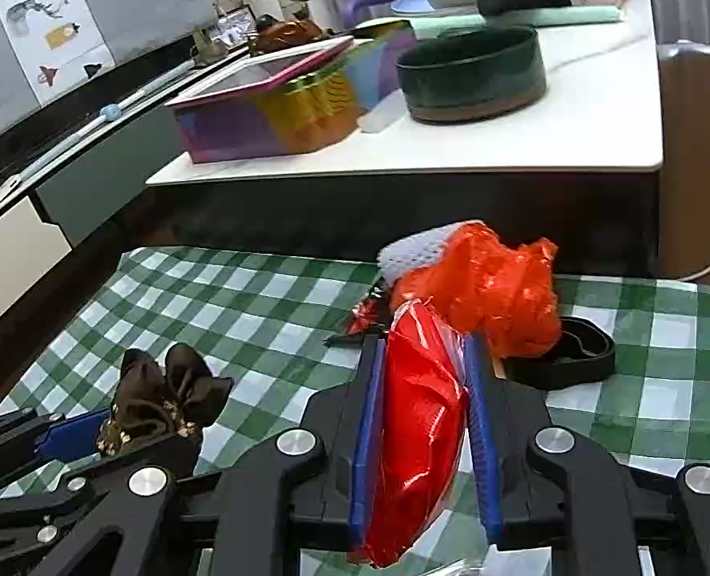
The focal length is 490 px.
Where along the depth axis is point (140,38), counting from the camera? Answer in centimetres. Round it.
approximately 145 centimeters
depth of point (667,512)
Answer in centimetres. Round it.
approximately 6 centimeters
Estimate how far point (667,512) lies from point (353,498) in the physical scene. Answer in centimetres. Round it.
approximately 5 centimeters
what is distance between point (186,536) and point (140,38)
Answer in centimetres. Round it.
approximately 180 centimeters
